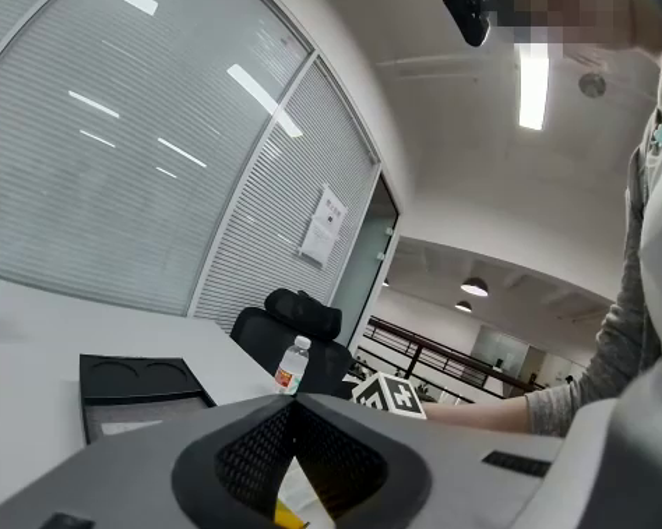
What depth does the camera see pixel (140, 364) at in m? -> 0.25 meters
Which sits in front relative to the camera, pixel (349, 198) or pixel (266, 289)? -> pixel (266, 289)
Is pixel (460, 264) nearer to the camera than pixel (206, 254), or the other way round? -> pixel (206, 254)
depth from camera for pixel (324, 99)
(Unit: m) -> 1.23 meters
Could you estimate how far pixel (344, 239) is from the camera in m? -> 1.74 meters
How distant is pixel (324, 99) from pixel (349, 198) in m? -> 0.74 meters
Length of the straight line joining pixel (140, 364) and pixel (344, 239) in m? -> 1.60 meters
